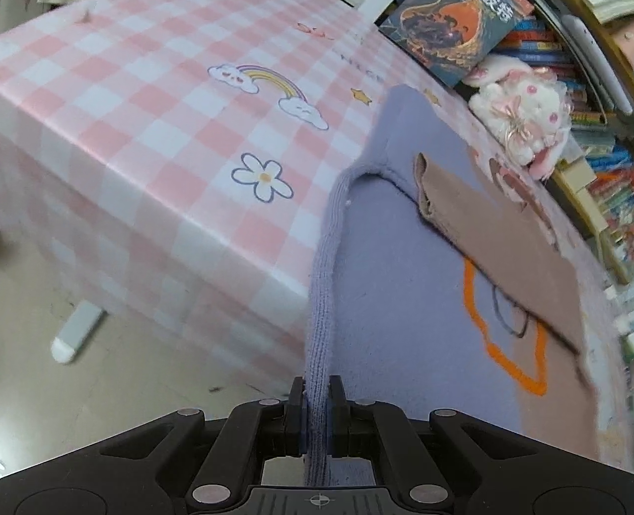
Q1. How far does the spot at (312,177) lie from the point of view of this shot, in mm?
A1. It's about 245 mm away.

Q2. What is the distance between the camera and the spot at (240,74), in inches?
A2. That's 10.4 in.

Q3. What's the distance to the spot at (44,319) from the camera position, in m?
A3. It's 0.728 m away.

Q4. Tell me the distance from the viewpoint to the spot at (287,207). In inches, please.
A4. Roughly 8.6 in.

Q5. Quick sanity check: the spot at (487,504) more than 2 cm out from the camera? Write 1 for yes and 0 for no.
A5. 1

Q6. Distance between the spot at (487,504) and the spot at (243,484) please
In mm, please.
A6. 45 mm or so.

